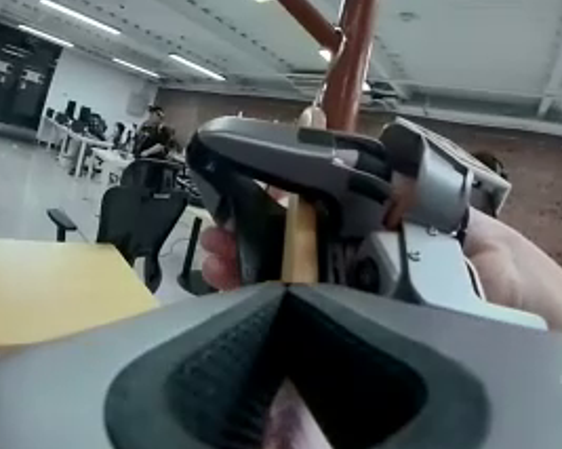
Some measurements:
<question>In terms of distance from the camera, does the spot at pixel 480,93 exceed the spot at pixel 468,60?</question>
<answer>Yes</answer>
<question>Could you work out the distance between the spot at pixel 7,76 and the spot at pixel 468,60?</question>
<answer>It's about 6.53 meters.</answer>
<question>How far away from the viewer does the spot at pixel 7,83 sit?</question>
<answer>Close to 3.73 meters.</answer>
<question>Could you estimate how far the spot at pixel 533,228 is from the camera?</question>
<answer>3.54 meters, roughly.</answer>
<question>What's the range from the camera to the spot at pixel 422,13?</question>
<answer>Depth: 2.23 meters.</answer>
